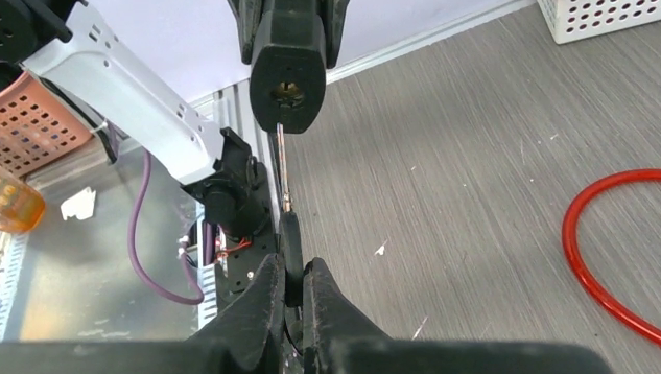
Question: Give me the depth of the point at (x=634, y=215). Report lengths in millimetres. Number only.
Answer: 470

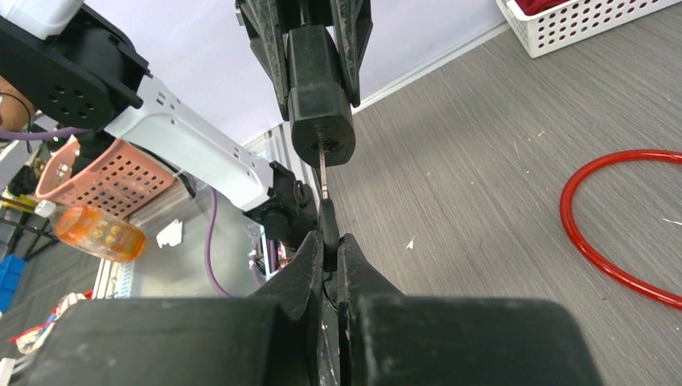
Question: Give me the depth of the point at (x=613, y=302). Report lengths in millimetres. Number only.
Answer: 359

